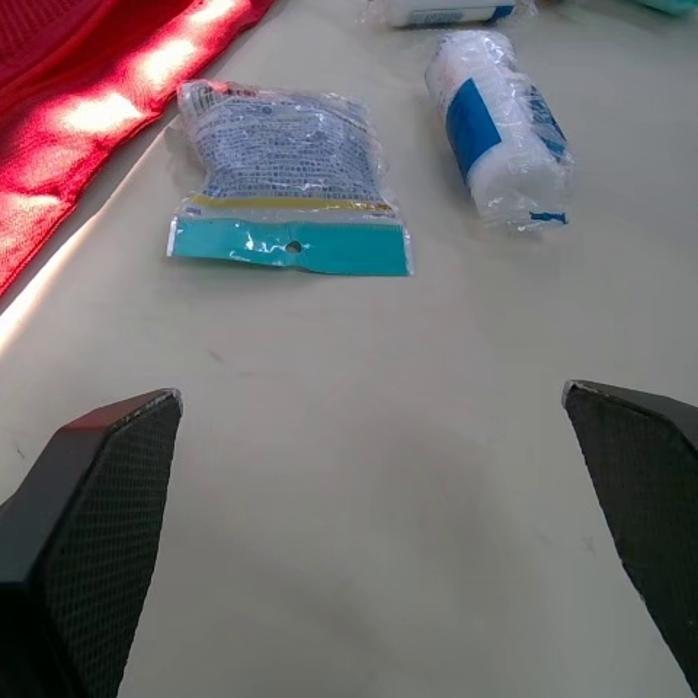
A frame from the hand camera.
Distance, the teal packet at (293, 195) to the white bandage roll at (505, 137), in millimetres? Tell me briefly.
That's roughly 69 mm.
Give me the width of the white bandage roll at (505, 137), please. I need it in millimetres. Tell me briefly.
I'd say 33 mm.
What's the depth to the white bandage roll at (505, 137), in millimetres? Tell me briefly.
177 mm from the camera.
